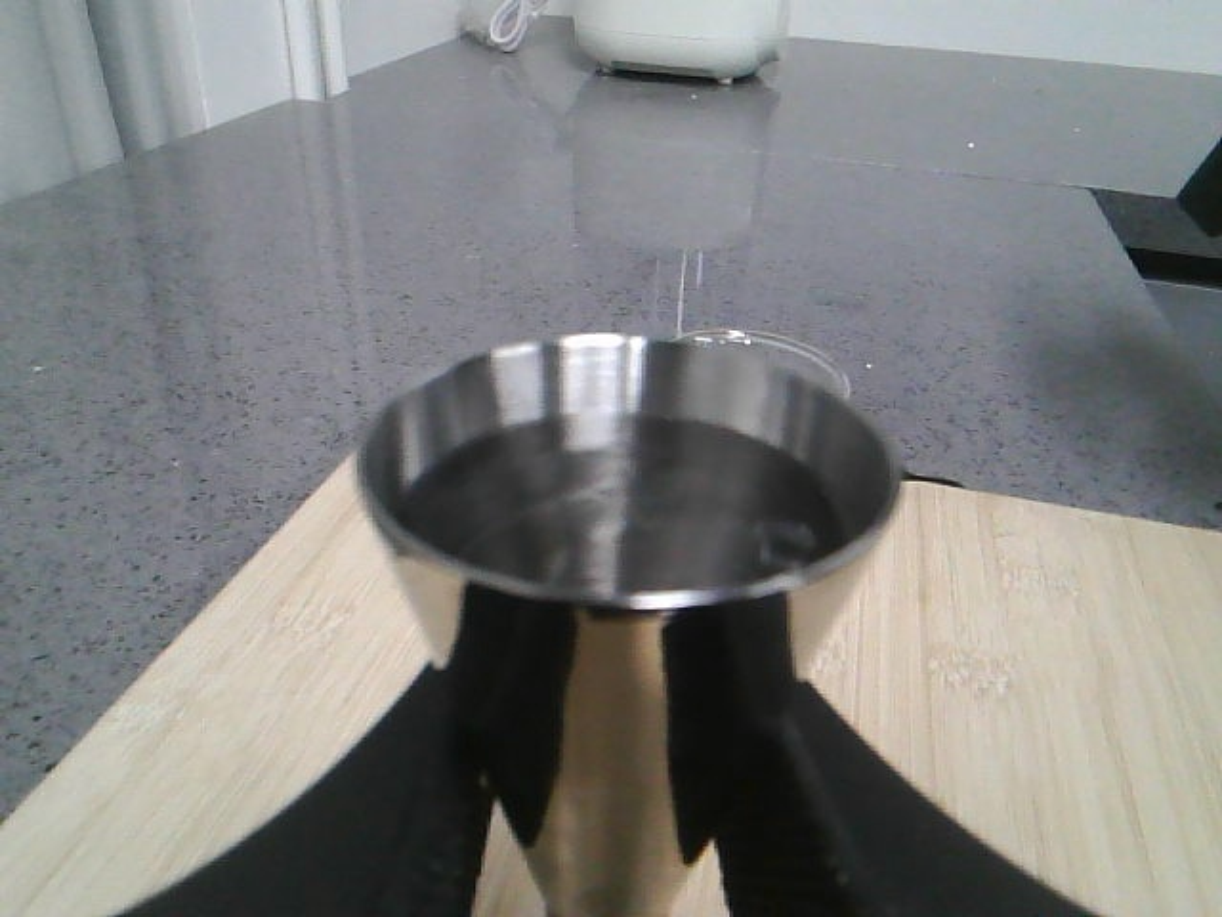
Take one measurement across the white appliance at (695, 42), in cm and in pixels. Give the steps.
True size ≈ 20.3 cm
Opposite edges: (577, 42), (781, 42)
Size in the image = 781 - 577 = 204 px
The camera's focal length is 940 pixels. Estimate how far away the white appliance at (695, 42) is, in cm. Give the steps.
Distance from the camera = focal length × true size / size in the image = 940 × 20.3 / 204 = 93.5 cm
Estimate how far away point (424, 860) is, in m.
0.068
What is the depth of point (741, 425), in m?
0.100
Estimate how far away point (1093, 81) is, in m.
1.063
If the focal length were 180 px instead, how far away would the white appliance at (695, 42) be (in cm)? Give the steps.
Distance from the camera = focal length × true size / size in the image = 180 × 20.3 / 204 = 17.9 cm
